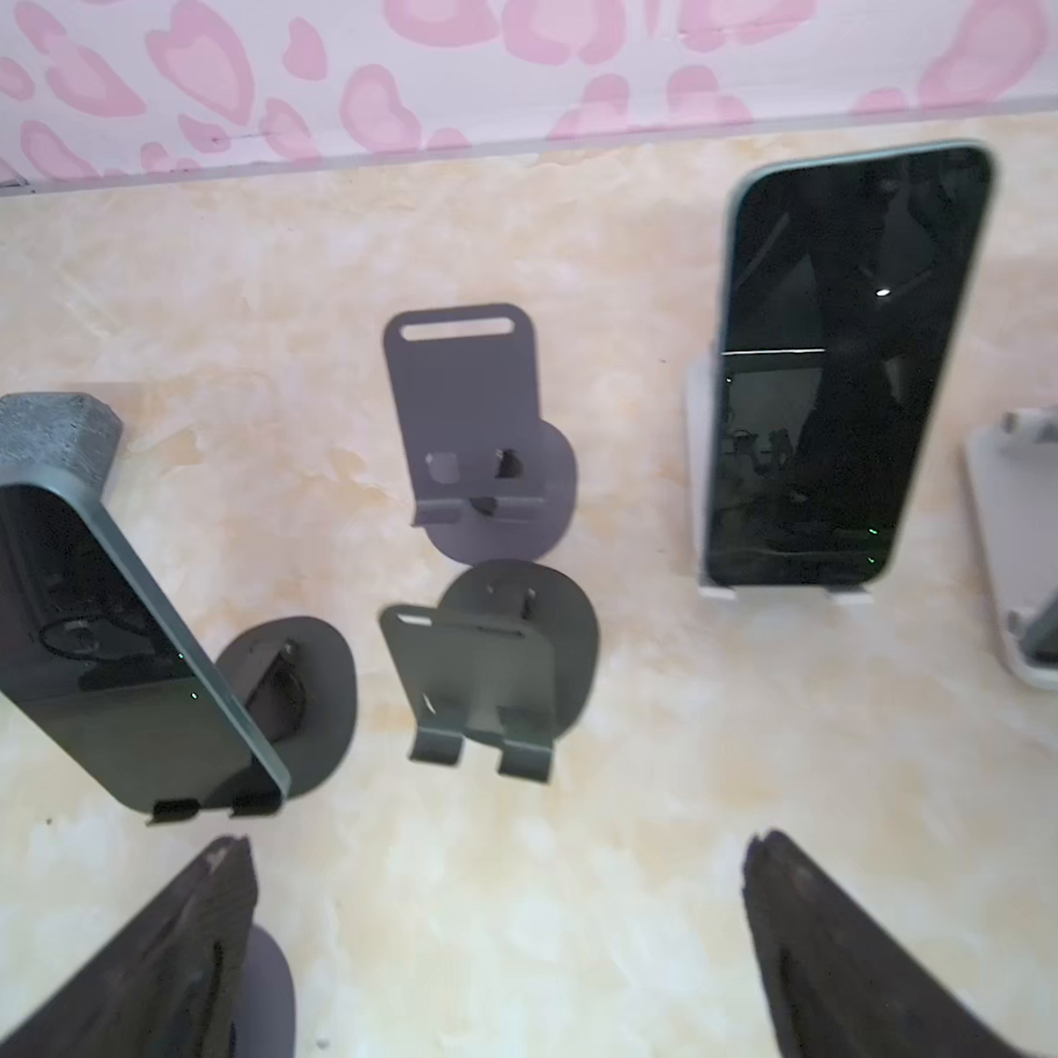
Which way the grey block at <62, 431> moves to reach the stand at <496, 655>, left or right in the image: right.
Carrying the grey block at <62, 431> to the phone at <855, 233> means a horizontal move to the right in the frame.
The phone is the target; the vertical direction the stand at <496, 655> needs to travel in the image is up.
